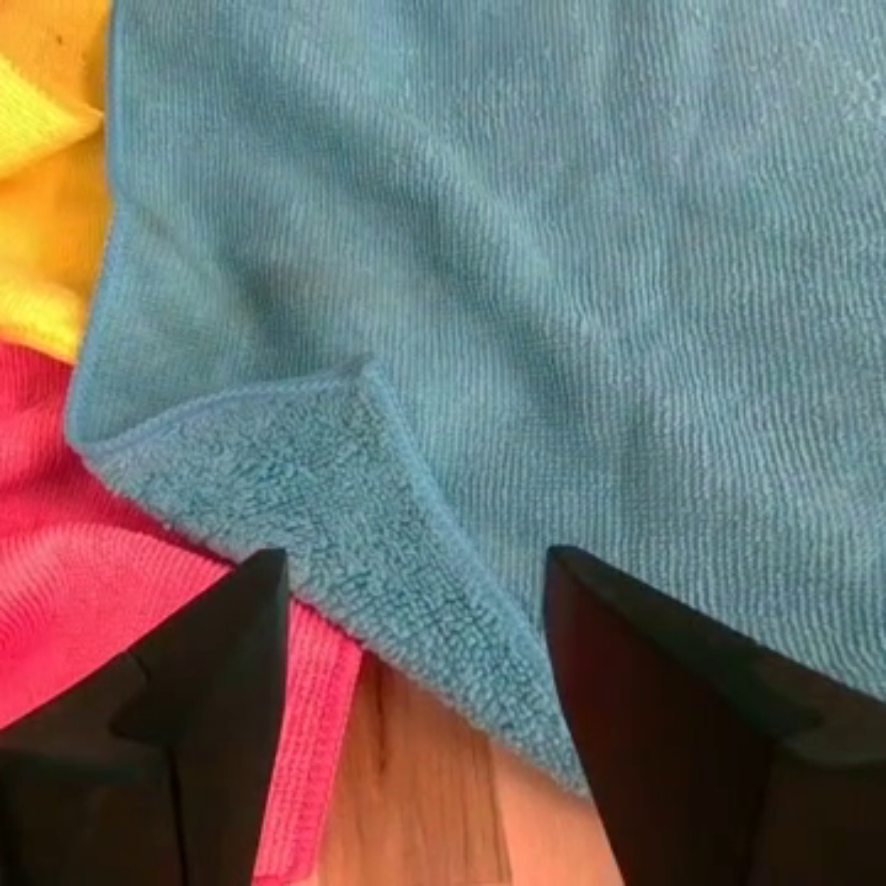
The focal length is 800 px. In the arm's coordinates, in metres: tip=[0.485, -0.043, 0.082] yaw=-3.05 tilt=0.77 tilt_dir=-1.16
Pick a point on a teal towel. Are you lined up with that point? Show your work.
Teal towel: at (626, 279)
Spot straight below the gripper: (488, 639)
Gap right in the picture ≈ 0.038 m
Gap up in the picture ≈ 0.088 m
Picture right, in the arm's axes = (cos(yaw), sin(yaw)) = (cos(-3.05), sin(-3.05)) = (-0.996, -0.091)
Picture up, in the arm's axes = (-sin(yaw), cos(yaw)) = (0.091, -0.996)
Move = gap right × picture right + gap up × picture up = 0.038 × (-0.996, -0.091) + 0.088 × (0.091, -0.996) = (-0.030, -0.091) m
Target = tip + move = (0.485, -0.043) + (-0.030, -0.091) = (0.455, -0.134) m
Length of the move = √((-0.030)² + (-0.091)²) = 0.096 m
Lined up (within 0.02 m)? 0.096 ≥ 0.02, so no
